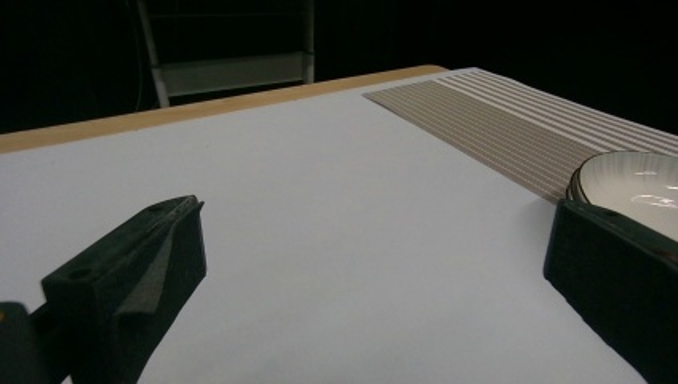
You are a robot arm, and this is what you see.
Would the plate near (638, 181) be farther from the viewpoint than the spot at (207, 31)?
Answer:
No
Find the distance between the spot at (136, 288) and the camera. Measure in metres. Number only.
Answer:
0.064
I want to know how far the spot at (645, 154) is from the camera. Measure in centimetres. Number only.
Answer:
30.9
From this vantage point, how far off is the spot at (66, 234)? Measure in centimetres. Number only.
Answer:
25.1
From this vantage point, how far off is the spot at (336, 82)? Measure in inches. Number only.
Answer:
22.9
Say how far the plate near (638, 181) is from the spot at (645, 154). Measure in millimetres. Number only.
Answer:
25
